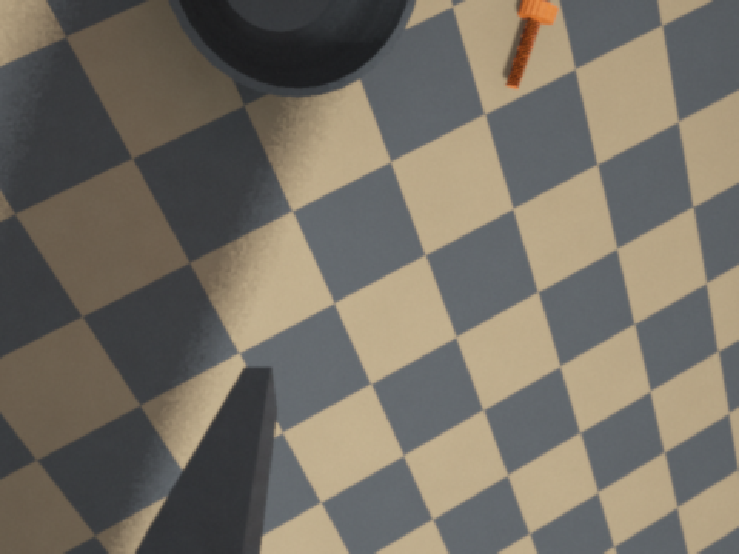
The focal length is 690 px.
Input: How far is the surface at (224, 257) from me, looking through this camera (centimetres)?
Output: 26.5 cm from the camera.
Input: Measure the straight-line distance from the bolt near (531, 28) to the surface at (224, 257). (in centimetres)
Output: roughly 14.9 cm
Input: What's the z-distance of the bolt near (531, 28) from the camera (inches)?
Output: Its depth is about 10.6 in.
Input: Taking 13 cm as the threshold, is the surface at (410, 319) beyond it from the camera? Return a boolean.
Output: true
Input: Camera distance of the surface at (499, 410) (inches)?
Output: 13.3 in, roughly.
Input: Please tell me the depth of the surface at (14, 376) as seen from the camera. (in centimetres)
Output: It's roughly 25.1 cm from the lens.
